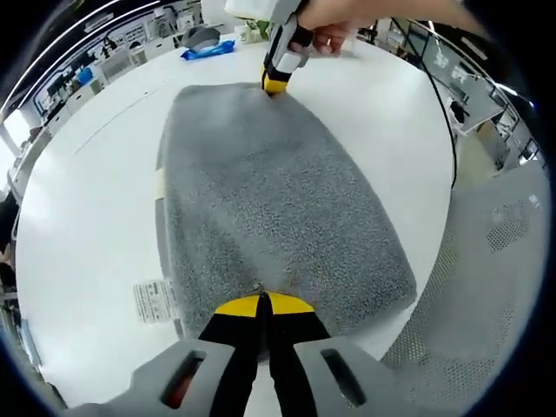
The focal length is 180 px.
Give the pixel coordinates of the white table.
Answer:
(86,200)

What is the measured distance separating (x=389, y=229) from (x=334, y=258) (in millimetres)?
58

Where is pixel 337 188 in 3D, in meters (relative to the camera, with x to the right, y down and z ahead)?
(0.054, -0.019, 0.143)

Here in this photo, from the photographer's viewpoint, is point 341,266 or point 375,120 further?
point 375,120

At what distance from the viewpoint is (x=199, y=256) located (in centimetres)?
11.9

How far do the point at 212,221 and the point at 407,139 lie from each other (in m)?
0.300

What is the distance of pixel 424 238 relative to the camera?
0.474 ft

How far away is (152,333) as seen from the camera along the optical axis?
10.6 centimetres

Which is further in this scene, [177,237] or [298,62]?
[298,62]

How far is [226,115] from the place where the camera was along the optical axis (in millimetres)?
188

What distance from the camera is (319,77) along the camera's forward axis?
295 millimetres

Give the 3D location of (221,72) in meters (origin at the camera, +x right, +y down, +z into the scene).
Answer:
(-0.110, -0.305, 0.309)

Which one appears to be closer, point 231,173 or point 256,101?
point 231,173

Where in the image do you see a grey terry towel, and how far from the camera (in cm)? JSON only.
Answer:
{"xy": [269, 195], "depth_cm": 14.1}

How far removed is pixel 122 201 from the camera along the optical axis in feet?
0.530

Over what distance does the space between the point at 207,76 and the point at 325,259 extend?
41.5 centimetres

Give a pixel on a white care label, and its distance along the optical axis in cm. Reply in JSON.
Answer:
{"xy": [152, 298], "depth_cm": 12.0}

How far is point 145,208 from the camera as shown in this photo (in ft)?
0.517

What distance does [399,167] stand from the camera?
18.6 centimetres

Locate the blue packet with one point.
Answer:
(207, 50)
